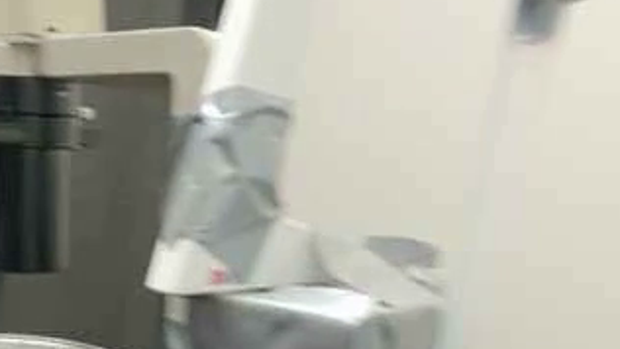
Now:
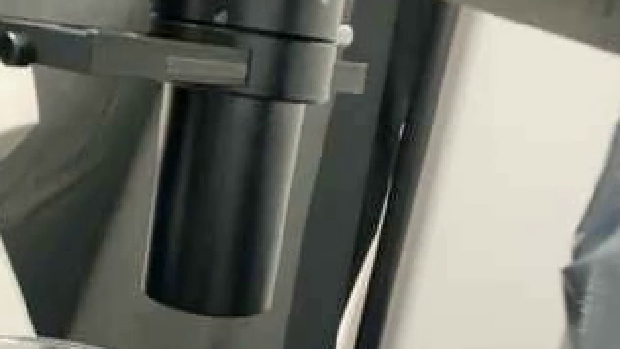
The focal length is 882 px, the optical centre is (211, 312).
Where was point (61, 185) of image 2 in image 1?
out of view
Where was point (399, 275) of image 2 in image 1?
hidden
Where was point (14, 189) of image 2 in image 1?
out of view
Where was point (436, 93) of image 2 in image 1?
hidden
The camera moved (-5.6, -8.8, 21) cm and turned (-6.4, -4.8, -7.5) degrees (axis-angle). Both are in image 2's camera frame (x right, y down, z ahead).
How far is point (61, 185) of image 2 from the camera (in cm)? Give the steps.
Match in image 1: out of view, so can't triangulate
Depth ≈ 78.7 cm
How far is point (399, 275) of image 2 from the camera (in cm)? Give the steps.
Match in image 1: hidden, so can't triangulate
Depth ≈ 97.4 cm
